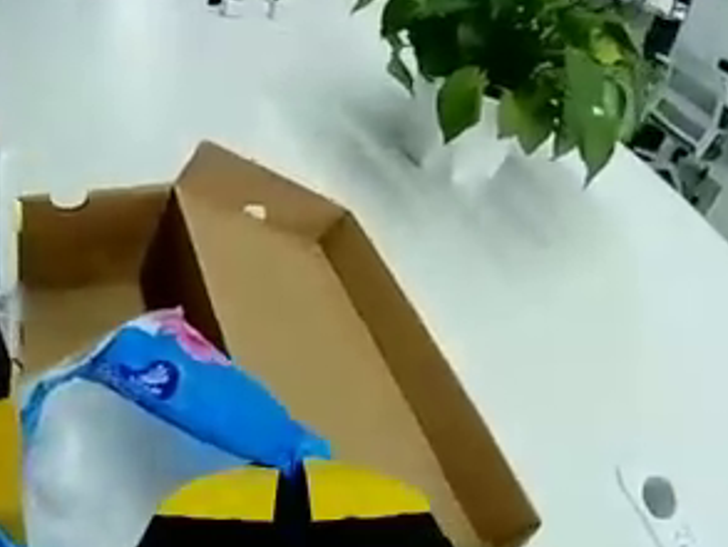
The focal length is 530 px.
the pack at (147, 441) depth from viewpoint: 11.7 centimeters
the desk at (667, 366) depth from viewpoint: 48.9 centimeters
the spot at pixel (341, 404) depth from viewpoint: 30.2 centimeters
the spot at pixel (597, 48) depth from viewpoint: 48.3 centimeters
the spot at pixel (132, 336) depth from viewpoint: 12.5 centimeters
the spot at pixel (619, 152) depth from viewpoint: 92.4 centimeters
